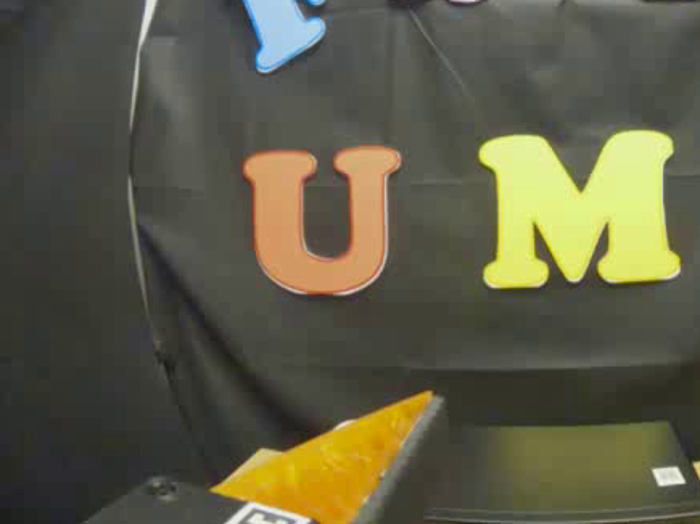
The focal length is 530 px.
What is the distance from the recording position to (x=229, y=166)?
1.07 m

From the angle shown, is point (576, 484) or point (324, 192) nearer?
point (576, 484)

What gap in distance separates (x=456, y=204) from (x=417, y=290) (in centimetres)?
18.6

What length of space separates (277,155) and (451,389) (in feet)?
1.97

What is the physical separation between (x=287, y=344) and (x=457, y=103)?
1.993 ft

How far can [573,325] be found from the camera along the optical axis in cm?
83.5

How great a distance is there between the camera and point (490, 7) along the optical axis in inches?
34.56

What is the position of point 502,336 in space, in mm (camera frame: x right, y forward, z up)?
(257, 879, -151)

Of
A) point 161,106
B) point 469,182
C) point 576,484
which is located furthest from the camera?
point 161,106

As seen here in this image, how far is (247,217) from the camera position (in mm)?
1055

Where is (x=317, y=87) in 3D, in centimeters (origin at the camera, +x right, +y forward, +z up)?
(-8.4, 100.4, 38.3)

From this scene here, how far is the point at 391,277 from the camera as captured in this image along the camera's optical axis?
0.95 meters

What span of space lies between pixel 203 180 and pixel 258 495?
1048mm

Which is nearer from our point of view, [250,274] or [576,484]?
[576,484]

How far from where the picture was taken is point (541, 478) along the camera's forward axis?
1.634 ft

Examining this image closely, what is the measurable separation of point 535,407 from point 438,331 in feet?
0.75

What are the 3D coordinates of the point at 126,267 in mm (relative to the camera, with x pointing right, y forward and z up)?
(-506, 1092, -28)

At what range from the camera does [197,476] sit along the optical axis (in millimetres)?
1133

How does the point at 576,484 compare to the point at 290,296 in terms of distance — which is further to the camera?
the point at 290,296

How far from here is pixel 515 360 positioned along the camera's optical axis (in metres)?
0.87

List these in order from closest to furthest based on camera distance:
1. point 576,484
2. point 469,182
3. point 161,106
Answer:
point 576,484, point 469,182, point 161,106

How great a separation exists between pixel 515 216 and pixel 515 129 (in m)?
0.18

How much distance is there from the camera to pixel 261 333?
103.3 centimetres
